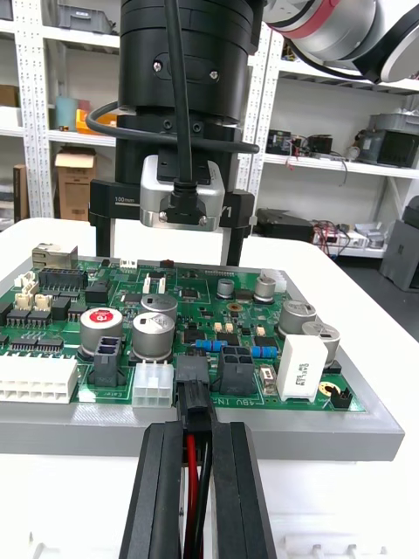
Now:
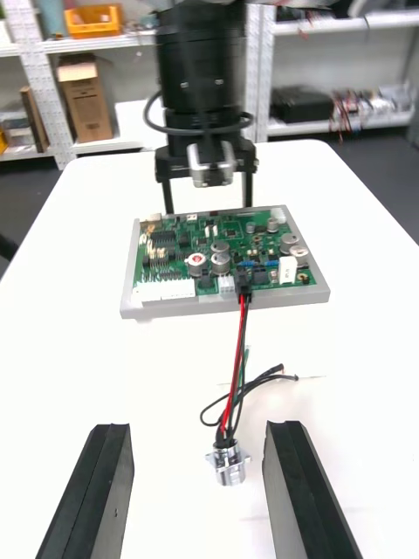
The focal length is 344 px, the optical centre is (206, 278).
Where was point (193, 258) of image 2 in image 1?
[93, 315]
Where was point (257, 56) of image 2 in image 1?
[247, 176]
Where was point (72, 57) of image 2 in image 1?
[74, 148]
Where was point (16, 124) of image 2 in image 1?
[2, 196]
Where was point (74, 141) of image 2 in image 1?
hidden
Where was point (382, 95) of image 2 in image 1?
[358, 230]
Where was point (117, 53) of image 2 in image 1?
hidden
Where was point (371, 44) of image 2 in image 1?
[348, 186]
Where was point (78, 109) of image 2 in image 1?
[67, 193]
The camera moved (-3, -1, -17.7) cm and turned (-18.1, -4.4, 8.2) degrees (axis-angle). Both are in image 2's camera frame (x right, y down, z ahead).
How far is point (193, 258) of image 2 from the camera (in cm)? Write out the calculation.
Match in image 1: (93, 315)
Lens distortion: small
Without the rotation = (93, 315) rotated by (18.1, 4.4, -8.2) degrees = (119, 220)
Disparity in x = 119 - 193 = -74 px
Pixels from centre = 119 - 206 = -87 px
Depth = (focal length · move right - pixels from centre · move ahead) / disparity = (344 · (-3) - (-87) · (-17.7)) / (-74) = (-1032 - 1539.9) / (-74) = -2571.9 / (-74) = 34.8 cm
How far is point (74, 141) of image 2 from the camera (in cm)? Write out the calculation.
Match in image 1: hidden, so can't triangulate
Depth by eye ≈ 240.4 cm
